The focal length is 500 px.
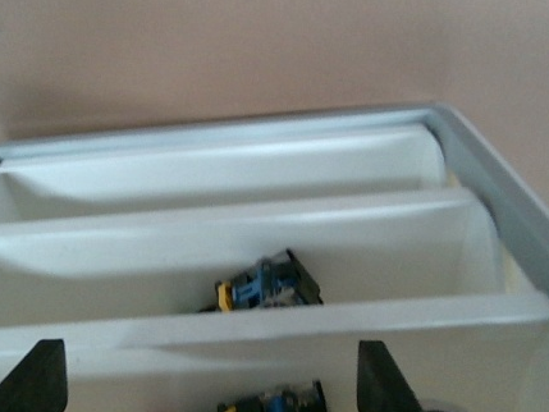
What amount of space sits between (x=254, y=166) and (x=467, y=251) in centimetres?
12.0

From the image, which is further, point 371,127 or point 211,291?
point 371,127

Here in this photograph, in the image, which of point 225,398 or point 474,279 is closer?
point 225,398

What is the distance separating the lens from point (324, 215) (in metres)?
0.226

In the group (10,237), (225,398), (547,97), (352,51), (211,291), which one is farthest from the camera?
(547,97)

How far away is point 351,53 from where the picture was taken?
0.274 m

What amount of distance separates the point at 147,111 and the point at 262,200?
8.6 centimetres

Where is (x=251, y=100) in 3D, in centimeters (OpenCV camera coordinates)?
(-1.4, -6.2, 28.7)

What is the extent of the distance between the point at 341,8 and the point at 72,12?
0.469ft

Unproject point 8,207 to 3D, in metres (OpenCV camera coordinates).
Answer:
(-0.156, 0.001, 0.280)

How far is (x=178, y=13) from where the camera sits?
0.840 ft

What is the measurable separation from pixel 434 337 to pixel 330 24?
17.0cm

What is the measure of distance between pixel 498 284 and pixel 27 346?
0.185 meters

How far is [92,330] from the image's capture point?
0.171 m

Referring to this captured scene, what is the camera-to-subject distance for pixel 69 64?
0.269 meters

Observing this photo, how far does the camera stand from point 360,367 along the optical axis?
152 millimetres

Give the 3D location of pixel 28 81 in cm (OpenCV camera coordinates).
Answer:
(-14.2, -7.2, 27.3)

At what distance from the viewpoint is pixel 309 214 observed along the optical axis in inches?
8.90

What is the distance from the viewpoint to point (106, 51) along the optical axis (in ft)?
0.873

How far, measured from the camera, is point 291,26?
0.863 feet

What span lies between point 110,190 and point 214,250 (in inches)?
3.57

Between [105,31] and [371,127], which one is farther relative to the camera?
[371,127]

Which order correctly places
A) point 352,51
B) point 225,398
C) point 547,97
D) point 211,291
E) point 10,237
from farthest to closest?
point 547,97
point 352,51
point 211,291
point 10,237
point 225,398
